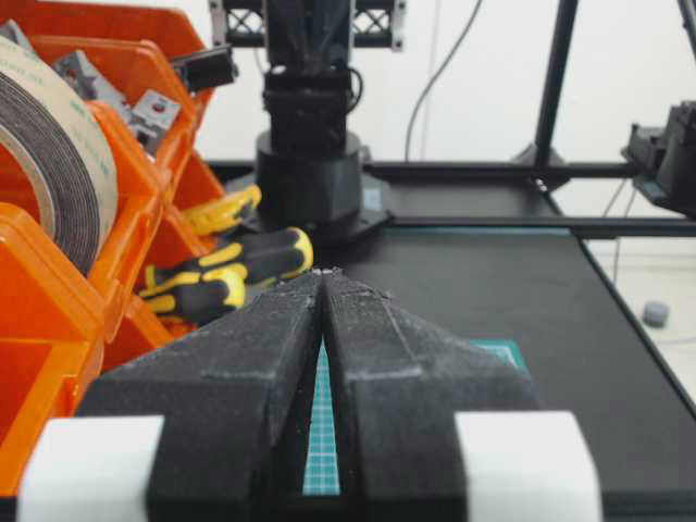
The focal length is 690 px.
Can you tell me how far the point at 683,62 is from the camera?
1846 millimetres

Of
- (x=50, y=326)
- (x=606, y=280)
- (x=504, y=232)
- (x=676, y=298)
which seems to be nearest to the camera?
(x=50, y=326)

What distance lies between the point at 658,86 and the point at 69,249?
6.431 ft

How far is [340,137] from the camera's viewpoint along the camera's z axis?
0.815 m

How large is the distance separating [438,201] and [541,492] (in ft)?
2.712

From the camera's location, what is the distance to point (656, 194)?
879mm

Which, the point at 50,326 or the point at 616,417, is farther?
the point at 50,326

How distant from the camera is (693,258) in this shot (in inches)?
88.13

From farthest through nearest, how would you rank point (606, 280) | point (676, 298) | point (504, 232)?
point (676, 298) → point (504, 232) → point (606, 280)

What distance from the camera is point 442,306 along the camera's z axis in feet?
0.439

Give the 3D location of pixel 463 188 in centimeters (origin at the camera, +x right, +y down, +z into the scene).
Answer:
(17.5, -9.2, 93.6)

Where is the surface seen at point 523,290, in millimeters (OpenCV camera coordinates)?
(196, 36, 718)

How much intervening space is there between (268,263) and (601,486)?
33.0 cm

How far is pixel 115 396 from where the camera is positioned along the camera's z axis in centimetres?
9.3

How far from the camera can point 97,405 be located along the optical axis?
0.092 meters

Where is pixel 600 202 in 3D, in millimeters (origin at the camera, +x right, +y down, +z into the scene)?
(744, -150, 1928)

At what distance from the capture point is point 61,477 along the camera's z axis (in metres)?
0.089

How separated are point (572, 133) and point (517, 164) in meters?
1.098

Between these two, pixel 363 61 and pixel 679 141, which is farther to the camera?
pixel 363 61

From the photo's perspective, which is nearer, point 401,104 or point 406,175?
point 406,175

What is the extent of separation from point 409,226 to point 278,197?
0.159m

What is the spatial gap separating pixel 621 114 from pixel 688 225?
3.951ft

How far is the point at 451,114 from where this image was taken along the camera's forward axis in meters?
1.988
